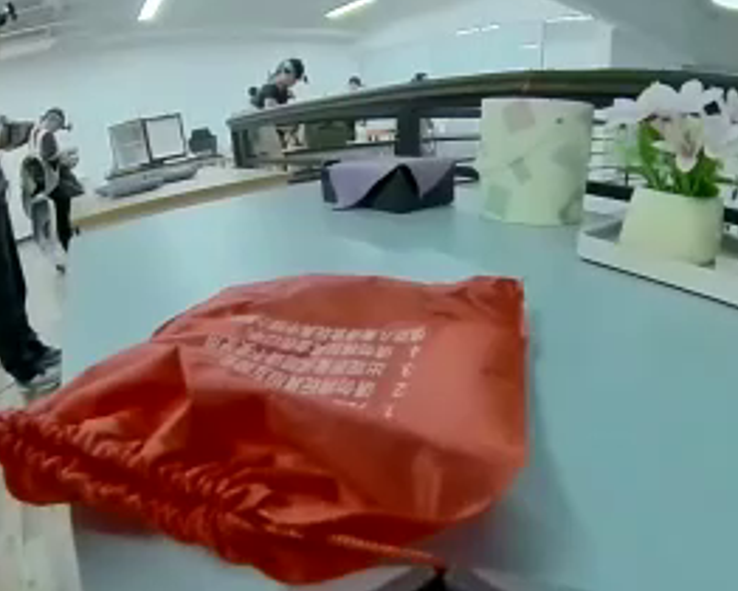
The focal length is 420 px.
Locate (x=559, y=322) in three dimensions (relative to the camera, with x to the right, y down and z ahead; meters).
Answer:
(0.154, 0.019, 0.322)

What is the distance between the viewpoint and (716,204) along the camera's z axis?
0.36 m

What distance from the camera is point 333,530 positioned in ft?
0.47

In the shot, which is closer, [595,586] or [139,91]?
[595,586]

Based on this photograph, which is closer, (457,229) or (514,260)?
(514,260)

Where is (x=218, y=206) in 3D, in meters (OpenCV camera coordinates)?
(-0.347, -0.206, 0.987)

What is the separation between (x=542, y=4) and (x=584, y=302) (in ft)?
18.95

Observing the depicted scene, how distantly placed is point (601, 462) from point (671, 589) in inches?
2.92

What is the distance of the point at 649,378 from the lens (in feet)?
0.78

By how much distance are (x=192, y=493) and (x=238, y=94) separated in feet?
20.51

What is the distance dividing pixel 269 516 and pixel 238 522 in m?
0.01

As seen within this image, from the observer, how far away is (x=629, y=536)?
136 mm

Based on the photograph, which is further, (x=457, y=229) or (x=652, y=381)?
(x=457, y=229)

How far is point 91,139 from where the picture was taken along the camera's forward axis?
16.022 ft

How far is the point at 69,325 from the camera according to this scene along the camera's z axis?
1.396ft

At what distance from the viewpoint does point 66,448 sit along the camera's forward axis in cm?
18.1

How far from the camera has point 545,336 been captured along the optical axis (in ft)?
0.99
